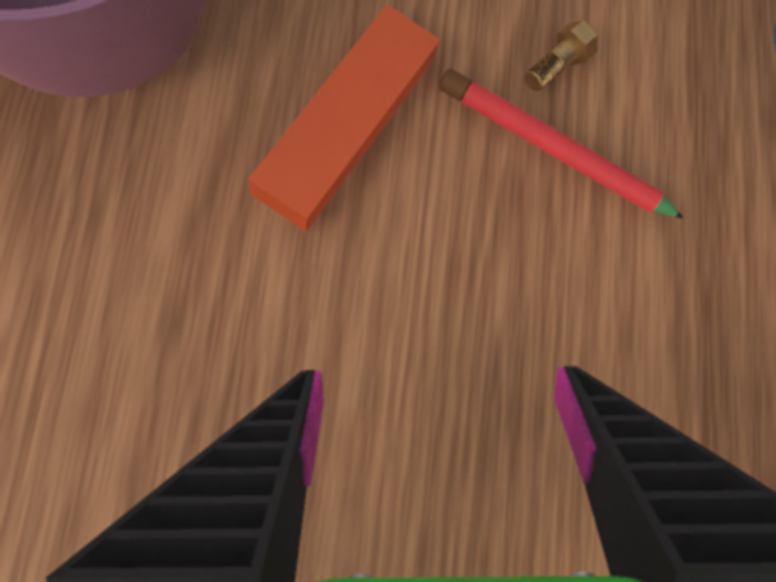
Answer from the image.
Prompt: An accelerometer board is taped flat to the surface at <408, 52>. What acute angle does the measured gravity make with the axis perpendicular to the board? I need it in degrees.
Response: 0

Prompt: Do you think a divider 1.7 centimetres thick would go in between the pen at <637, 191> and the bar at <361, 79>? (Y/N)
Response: N

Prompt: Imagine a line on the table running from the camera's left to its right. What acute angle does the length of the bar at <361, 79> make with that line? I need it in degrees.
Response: 57

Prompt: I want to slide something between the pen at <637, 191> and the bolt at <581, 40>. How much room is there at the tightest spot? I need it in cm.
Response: 1.2

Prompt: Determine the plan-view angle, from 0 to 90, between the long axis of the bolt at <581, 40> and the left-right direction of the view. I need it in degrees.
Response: 44

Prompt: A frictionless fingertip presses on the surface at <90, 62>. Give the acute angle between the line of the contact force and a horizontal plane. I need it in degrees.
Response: 11

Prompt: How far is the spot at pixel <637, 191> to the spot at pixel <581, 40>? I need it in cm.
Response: 7.0

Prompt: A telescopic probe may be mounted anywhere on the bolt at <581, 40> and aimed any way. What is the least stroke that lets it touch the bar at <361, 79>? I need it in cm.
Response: 4.0

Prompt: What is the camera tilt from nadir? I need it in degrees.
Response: 15

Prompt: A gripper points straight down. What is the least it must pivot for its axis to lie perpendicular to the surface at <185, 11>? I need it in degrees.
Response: 79

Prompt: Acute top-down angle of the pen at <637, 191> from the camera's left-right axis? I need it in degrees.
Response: 29

